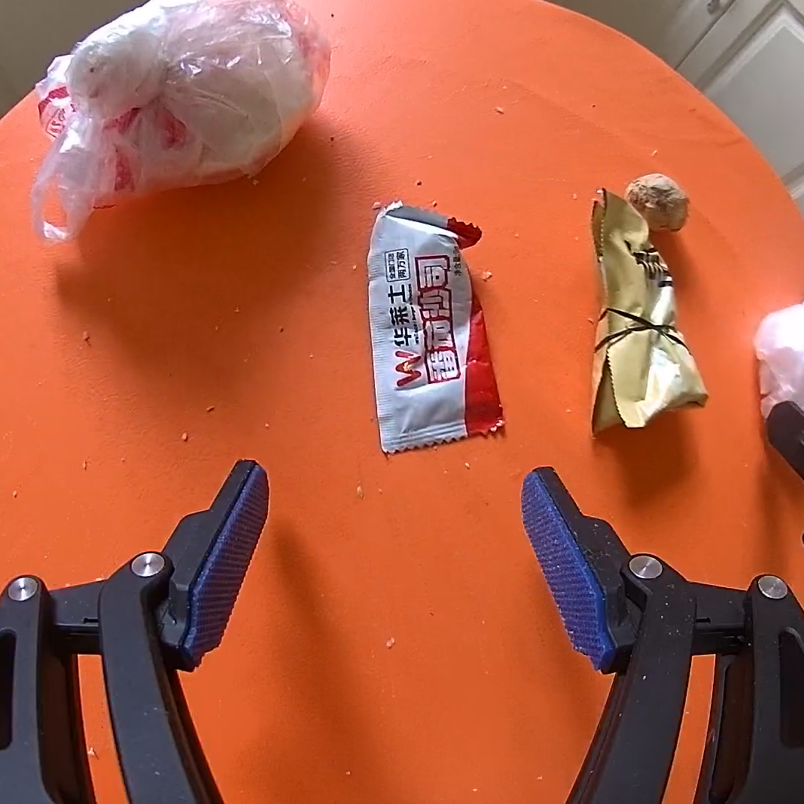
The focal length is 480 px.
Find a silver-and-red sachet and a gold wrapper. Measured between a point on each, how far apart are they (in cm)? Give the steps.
Silver-and-red sachet: pixel (427, 330), depth ≈ 15.9 cm
Gold wrapper: pixel (638, 330), depth ≈ 14.6 cm
Gap across the image ≈ 7.1 cm
Depth gap = 15.9 − 14.6 = 1.3 cm
Total distance = √(gap across the image² + depth gap²) = √(7.1² + 1.3²) = 7.2 cm
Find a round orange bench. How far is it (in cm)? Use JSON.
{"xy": [105, 353], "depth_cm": 14.6}
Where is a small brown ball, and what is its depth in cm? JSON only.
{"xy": [659, 202], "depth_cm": 16.4}
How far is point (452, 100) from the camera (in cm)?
18.9
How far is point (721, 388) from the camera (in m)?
0.176
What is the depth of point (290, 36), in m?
0.138
